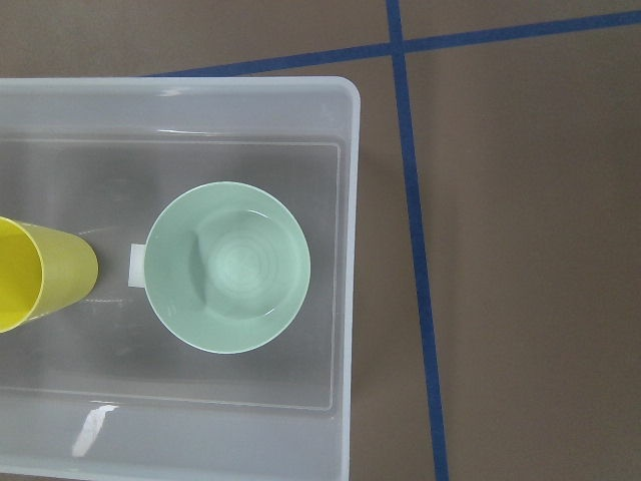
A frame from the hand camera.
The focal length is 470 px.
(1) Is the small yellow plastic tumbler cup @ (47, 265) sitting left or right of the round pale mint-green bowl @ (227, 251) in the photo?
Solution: left
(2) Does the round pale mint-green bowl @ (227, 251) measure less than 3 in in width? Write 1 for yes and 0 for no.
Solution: 0
